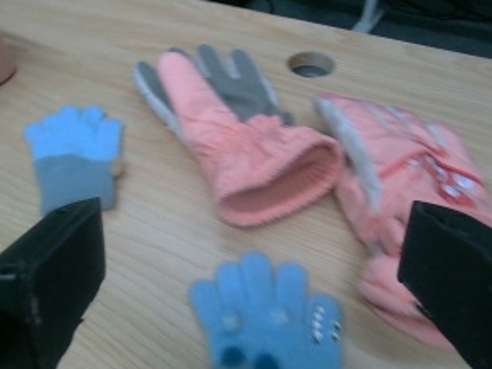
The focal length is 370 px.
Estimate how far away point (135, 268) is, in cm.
25.1
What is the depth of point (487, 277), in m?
0.067
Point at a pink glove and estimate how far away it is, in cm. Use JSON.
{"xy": [410, 162], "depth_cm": 23.4}
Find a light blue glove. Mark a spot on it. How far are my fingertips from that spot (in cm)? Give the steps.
Where the fingertips would meet: pixel (244, 223), depth ≈ 11.2 cm
Light blue glove: pixel (272, 326), depth ≈ 21.1 cm
Ahead = object depth - fingertip depth = 21.1 - 11.2 = 9.9 cm
Right of the fingertips ≈ 2.4 cm
Down from the fingertips ≈ 6.5 cm
Straight-line distance = sqrt(ahead^2 + right^2 + down^2) = sqrt(9.9^2 + 2.4^2 + 6.5^2) = 12.1 cm
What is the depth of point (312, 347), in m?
0.204
